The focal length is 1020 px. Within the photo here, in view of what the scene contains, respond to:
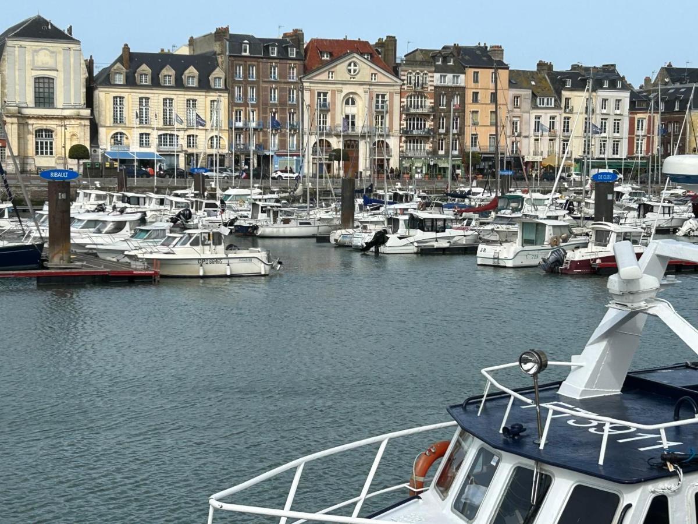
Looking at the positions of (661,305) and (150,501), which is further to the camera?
(150,501)

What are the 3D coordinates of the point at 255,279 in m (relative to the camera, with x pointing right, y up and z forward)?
(-4.33, -0.80, 47.28)

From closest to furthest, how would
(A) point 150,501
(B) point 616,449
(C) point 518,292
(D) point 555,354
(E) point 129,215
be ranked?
(B) point 616,449 < (A) point 150,501 < (D) point 555,354 < (C) point 518,292 < (E) point 129,215

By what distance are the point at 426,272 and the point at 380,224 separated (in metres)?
16.8

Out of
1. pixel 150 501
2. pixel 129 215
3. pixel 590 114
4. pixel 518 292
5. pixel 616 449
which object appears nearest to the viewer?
pixel 616 449

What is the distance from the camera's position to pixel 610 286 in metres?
11.8

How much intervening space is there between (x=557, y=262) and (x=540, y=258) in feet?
10.0

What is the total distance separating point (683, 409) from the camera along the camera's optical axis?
1216 cm

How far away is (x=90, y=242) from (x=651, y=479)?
46.0 metres

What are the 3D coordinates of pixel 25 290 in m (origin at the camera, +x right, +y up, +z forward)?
(-13.37, -1.19, 42.16)

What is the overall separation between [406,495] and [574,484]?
7.18 m

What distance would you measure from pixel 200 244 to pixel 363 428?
26238mm

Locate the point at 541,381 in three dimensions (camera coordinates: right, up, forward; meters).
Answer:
(4.88, -3.01, 25.84)

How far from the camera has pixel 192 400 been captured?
25.0 m

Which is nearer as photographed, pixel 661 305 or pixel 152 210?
pixel 661 305

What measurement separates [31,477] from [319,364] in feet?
36.9

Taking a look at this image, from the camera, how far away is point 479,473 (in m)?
11.5

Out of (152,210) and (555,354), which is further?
(152,210)

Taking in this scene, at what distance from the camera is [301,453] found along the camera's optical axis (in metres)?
20.9

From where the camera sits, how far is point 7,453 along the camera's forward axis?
20.8 metres

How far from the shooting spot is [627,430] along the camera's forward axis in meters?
11.4

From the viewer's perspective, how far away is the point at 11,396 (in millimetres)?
25281

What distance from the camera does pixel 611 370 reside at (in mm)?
12547
